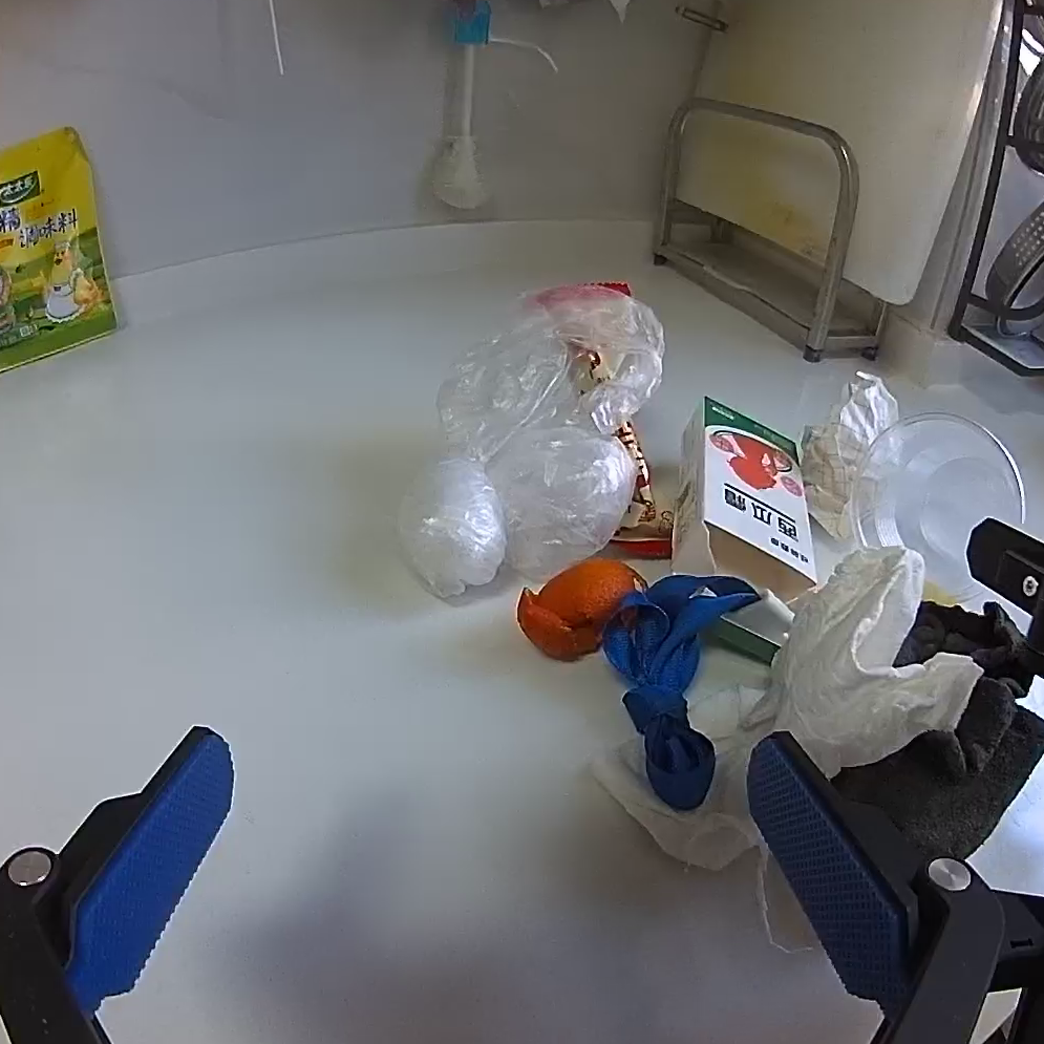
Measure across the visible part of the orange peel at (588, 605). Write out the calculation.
Real size ≈ 4.3 cm
Opposite edges: (526, 637), (642, 579)
Size in the image = sqrt((642 - 526)^2 + (637 - 579)^2) = 130 px
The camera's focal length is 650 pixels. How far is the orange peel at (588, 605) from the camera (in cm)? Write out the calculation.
Distance from the camera = focal length * real size / size in the image = 650 * 4.3 / 130 = 21.5 cm
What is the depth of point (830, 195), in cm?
34.1
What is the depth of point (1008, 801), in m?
0.125
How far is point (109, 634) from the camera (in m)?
0.208
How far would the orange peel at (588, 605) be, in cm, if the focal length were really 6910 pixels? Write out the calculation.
Distance from the camera = focal length * real size / size in the image = 6910 * 4.3 / 130 = 228.6 cm
